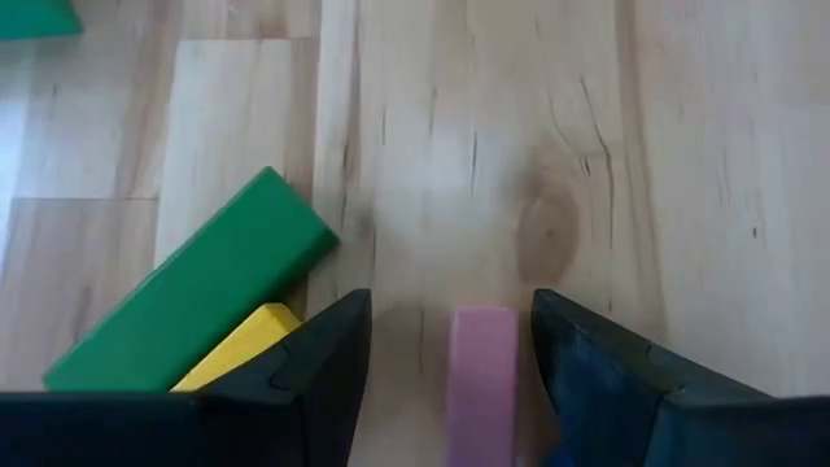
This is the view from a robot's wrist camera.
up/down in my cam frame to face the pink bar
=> down
